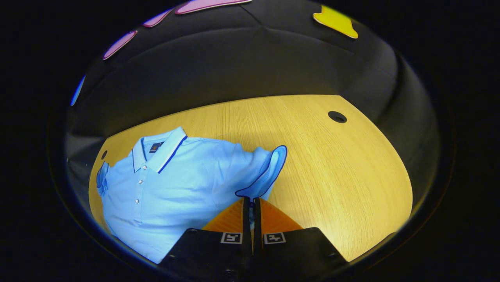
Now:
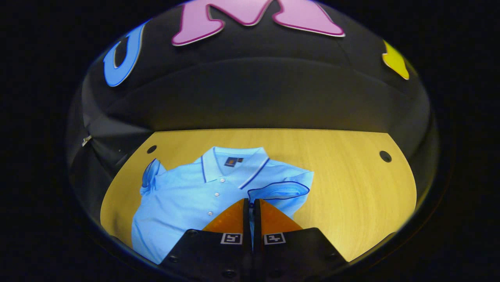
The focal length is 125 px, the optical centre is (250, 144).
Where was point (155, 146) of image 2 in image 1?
[106, 151]
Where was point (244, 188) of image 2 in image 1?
[162, 171]
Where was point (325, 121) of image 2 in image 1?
[251, 88]
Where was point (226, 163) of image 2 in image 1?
[151, 150]
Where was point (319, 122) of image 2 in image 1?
[245, 90]
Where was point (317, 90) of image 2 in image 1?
[230, 56]
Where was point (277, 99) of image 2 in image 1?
[189, 75]
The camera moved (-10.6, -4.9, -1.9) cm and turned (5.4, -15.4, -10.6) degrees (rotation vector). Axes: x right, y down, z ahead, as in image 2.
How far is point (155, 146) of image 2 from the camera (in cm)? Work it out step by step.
Same point in image 1: (106, 151)
Lens distortion: too large to triangulate
Estimated depth ≈ 38.7 cm
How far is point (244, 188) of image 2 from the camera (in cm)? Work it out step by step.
Same point in image 1: (162, 171)
Lens distortion: too large to triangulate
Estimated depth ≈ 23.3 cm
